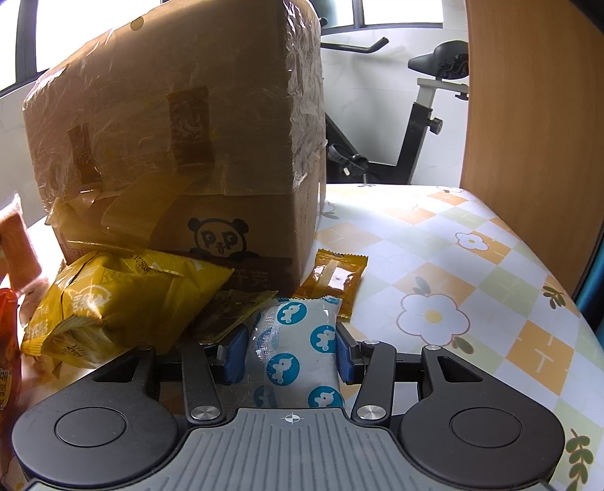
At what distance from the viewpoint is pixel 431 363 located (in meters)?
0.075

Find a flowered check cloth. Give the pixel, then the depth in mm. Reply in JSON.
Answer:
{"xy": [453, 264], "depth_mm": 241}

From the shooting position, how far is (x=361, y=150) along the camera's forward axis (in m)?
1.252

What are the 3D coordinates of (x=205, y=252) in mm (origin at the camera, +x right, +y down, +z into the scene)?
(-66, -10, 213)

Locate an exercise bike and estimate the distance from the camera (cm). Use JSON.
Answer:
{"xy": [423, 125], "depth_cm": 74.3}

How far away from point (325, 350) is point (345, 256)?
5.76 inches

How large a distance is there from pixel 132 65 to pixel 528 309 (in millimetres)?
360

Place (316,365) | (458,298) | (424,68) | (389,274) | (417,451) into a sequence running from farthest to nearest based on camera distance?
(424,68)
(389,274)
(458,298)
(316,365)
(417,451)

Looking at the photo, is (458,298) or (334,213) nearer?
(458,298)

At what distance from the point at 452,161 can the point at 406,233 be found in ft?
2.922

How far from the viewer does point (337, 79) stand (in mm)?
1164

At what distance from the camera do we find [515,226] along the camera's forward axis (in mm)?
392

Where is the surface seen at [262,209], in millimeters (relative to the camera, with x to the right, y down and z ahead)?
(-18, -37, 185)

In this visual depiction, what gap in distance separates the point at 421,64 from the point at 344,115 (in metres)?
0.643

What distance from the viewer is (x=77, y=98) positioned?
0.483ft

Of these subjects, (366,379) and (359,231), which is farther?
(359,231)

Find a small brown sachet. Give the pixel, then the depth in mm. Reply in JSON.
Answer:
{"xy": [332, 280], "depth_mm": 223}

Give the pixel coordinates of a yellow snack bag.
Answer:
[113,302]

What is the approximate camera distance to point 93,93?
0.476 feet

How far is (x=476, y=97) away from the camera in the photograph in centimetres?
35.7

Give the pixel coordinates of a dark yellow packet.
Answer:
[230,314]

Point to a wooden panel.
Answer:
(529, 113)

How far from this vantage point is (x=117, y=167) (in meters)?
0.181
